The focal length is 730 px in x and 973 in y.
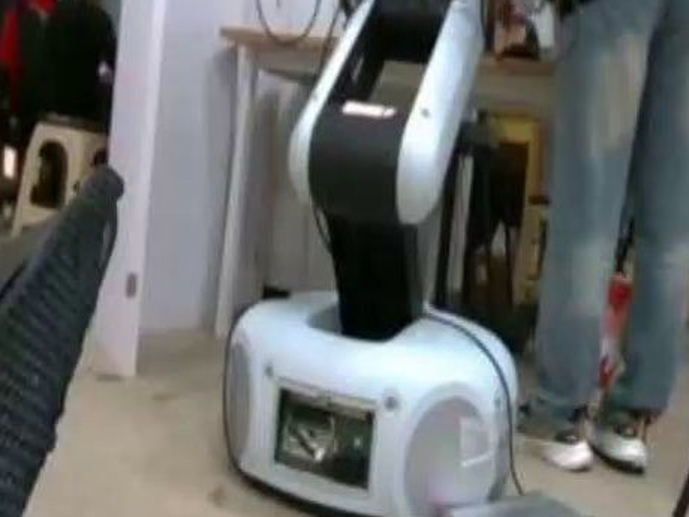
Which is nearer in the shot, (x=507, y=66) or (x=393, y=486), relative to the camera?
(x=393, y=486)

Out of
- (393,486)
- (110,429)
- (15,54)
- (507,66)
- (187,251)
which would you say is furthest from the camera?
(15,54)

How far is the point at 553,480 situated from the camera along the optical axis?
147.4cm

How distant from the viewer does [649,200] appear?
153.4 centimetres

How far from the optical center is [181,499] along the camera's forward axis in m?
1.21

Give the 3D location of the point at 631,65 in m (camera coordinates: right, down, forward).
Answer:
(0.591, -0.298, 1.462)

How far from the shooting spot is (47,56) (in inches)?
128.98

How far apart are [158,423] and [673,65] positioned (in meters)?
1.19

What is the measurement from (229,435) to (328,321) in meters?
0.23

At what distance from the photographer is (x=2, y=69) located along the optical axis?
10.744ft

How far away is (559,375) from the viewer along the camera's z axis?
1.53 meters

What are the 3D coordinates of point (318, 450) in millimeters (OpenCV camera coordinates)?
(-40, 230, 1187)

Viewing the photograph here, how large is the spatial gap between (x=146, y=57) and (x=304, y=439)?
2.802ft

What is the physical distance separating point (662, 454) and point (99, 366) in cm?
133.3

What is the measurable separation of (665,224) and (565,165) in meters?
0.23

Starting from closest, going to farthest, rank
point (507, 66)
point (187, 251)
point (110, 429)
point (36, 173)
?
point (110, 429), point (507, 66), point (187, 251), point (36, 173)

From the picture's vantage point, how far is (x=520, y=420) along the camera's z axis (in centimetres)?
162.1

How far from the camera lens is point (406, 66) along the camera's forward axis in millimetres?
1402

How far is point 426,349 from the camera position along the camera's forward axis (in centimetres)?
119.2

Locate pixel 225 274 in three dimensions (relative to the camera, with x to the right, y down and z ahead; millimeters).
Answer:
(-335, 35, 2107)

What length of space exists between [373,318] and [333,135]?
0.27m
